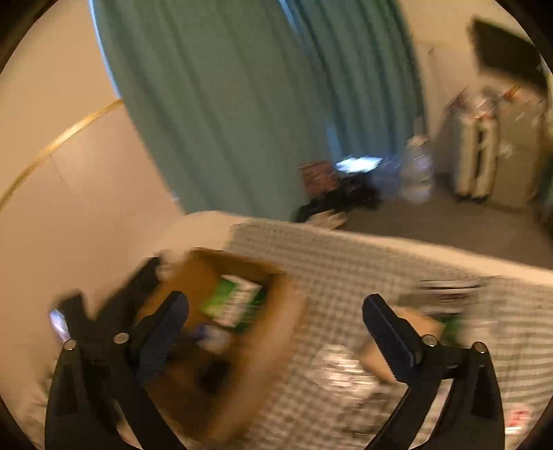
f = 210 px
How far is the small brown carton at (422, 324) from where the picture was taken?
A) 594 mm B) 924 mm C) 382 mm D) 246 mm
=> D
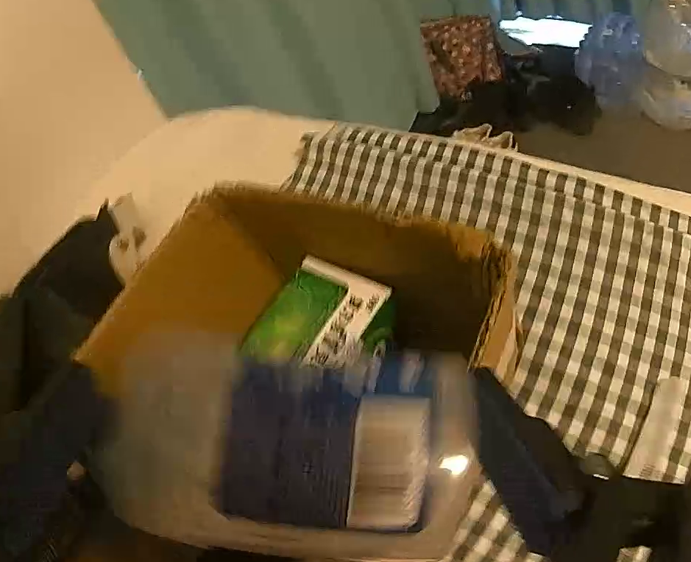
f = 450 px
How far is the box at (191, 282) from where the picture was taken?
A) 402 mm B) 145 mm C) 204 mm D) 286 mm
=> D
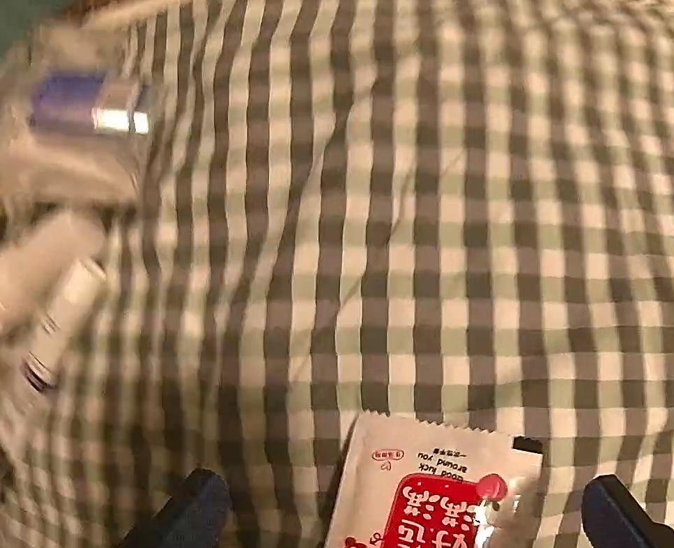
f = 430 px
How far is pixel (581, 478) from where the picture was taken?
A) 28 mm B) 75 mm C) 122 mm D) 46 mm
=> C
